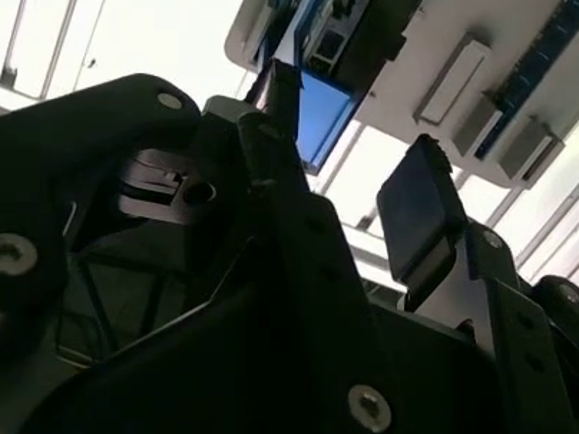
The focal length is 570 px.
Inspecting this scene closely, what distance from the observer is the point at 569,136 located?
1.152 feet

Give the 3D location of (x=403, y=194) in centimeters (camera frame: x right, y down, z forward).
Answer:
(3.0, -0.6, 14.8)

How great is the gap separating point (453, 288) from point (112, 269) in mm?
1384

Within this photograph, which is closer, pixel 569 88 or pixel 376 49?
pixel 376 49

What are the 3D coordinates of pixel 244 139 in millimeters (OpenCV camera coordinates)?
(-9, -15, 111)

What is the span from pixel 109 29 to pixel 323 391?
29.5cm

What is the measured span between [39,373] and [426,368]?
0.176ft

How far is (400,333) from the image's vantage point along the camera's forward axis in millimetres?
92

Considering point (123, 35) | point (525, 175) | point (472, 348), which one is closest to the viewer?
point (472, 348)

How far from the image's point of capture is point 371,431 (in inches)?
2.57

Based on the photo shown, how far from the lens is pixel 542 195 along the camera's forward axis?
37.7cm

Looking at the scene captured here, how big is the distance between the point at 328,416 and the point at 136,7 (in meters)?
0.291

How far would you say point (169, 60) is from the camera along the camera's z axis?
323mm

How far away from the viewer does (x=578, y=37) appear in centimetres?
30.7

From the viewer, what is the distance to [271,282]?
0.282ft

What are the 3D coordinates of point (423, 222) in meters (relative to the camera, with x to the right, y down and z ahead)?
(0.031, 0.001, 0.133)

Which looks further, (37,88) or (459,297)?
(37,88)

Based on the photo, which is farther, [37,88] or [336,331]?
[37,88]

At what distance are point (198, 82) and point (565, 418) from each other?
0.287 metres

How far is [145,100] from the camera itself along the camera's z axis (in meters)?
0.105

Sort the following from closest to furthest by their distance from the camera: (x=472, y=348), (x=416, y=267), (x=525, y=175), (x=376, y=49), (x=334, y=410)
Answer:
(x=334, y=410), (x=472, y=348), (x=416, y=267), (x=376, y=49), (x=525, y=175)

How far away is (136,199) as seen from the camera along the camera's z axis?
4.13 inches
